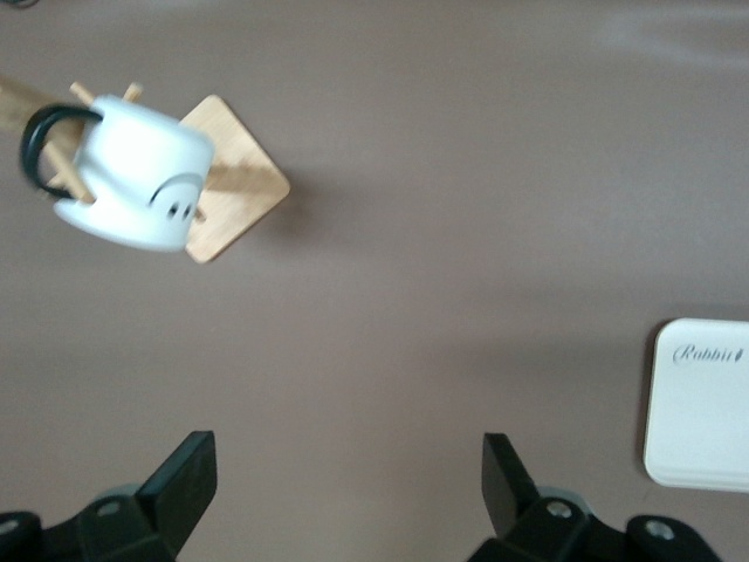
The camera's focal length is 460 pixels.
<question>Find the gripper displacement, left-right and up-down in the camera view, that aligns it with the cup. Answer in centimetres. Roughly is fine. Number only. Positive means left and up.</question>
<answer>(15, 13)</answer>
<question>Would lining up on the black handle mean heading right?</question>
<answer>no</answer>
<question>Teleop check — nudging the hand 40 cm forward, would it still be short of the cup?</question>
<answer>no</answer>
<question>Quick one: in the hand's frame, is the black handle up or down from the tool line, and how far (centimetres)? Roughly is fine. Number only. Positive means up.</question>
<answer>16</answer>
